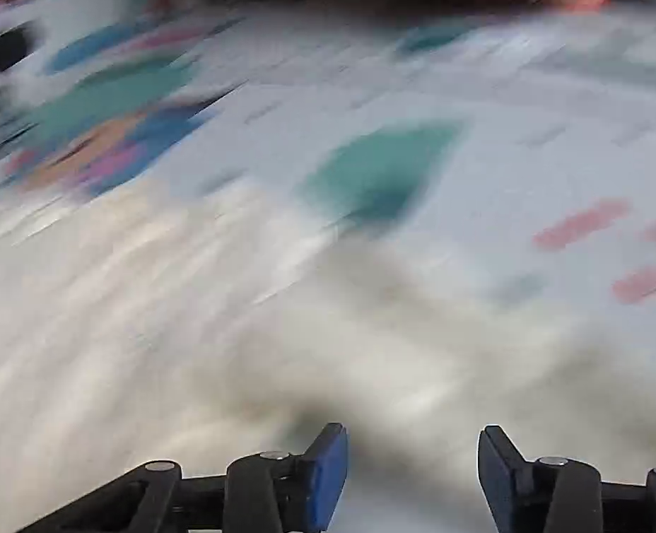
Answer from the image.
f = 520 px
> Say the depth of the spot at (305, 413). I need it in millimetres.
235 mm.
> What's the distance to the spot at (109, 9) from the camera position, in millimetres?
1114 mm.
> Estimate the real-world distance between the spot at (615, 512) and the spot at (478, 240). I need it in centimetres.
25.8 cm.
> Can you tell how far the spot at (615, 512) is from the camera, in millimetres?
74 mm.
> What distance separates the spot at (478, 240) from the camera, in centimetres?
32.1 cm.
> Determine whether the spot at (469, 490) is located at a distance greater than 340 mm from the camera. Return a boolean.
False
